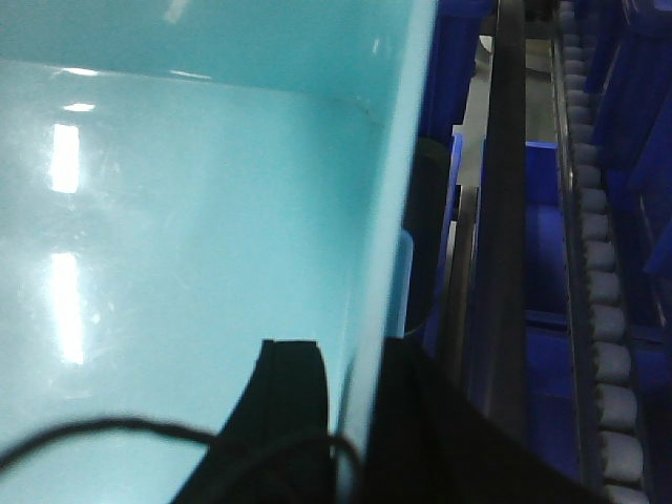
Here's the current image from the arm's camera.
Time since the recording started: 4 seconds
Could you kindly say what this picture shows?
It shows a close-up of a shiny light blue surface with a curved edge, beside a track of pale rollers and some dark blue plastic.

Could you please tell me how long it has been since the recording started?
4 seconds

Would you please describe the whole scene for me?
A large, glossy light blue surface with bright reflections fills the left side, very close to the camera, and its curved rim runs down the middle. On the right are dark rails, a row of pale rollers and deep blue plastic surfaces. Blurry dark shapes and a dark cable-like strand cross the bottom edge.

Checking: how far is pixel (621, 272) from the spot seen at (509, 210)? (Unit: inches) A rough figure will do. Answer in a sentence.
From pixel (621, 272) to the spot seen at (509, 210) it is 5 inches.

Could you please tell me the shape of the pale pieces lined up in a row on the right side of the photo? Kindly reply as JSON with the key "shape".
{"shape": "short, rounded cylinder"}

